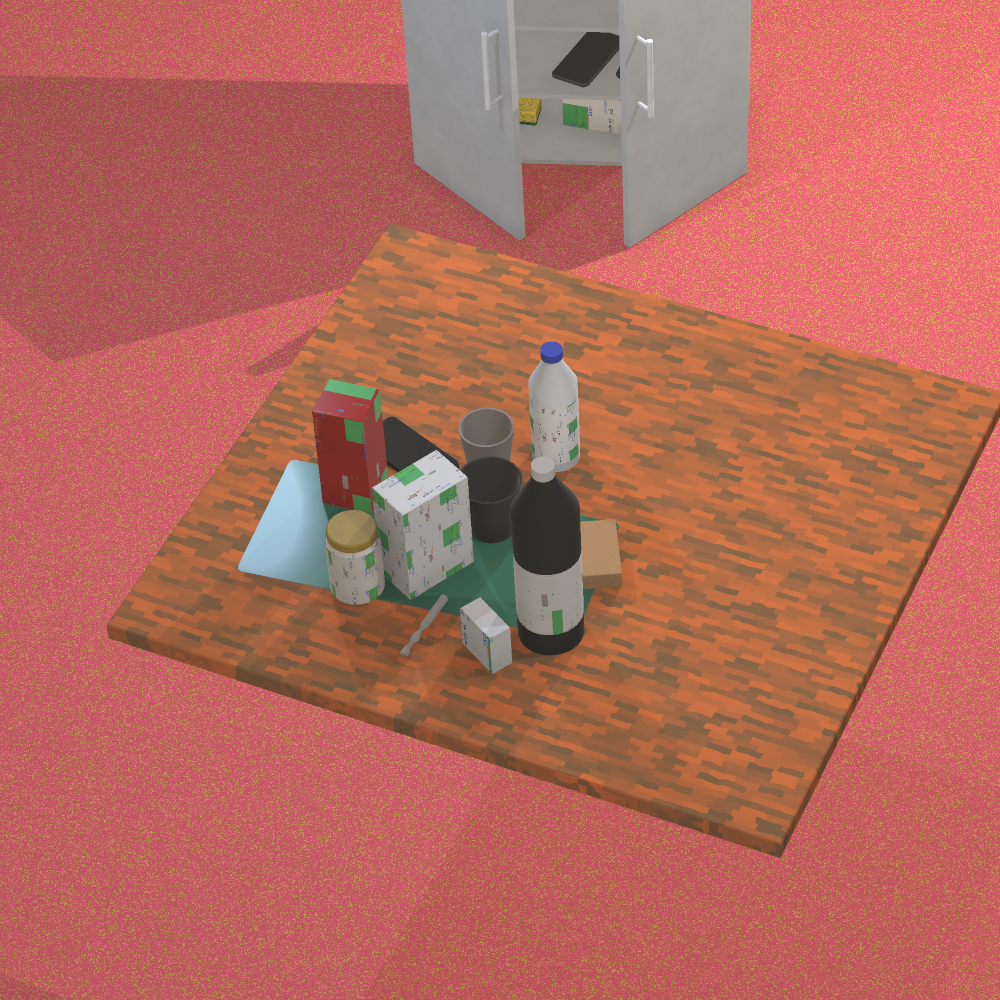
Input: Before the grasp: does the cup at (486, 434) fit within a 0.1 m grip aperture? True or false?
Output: True.
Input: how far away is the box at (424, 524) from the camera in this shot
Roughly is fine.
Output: Approx. 4.4 m.
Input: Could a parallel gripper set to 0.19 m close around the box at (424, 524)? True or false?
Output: True.
